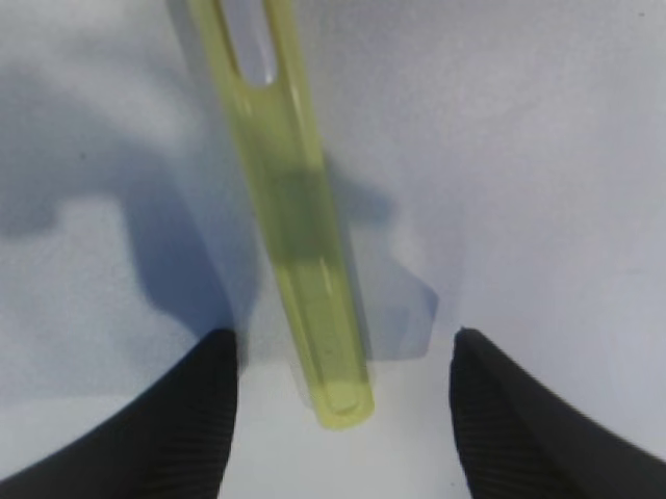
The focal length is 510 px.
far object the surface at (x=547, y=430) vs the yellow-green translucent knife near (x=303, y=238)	the yellow-green translucent knife near (x=303, y=238)
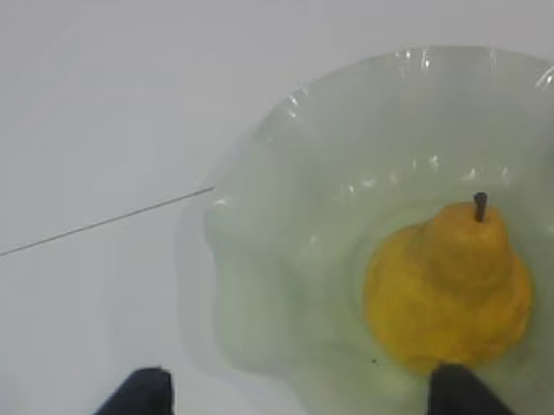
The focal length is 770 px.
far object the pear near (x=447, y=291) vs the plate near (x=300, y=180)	the plate
